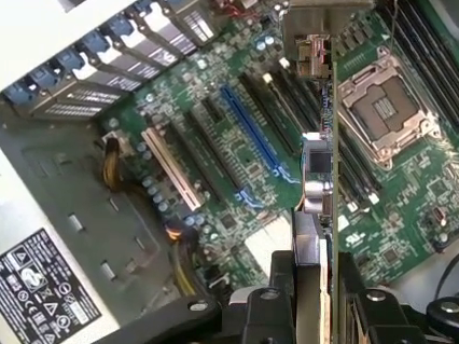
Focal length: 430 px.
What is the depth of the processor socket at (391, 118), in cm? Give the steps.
Actual size ≈ 8.2 cm
Edge pixels: (358, 73), (410, 143)
Size in the image = √((410 - 358)² + (143 - 73)²) = 87 px
Distance = focal length · actual size / size in the image = 430 · 8.2 / 87 = 40.5 cm
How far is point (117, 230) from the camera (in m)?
0.327
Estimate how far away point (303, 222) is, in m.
0.167
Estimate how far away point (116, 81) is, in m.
0.345
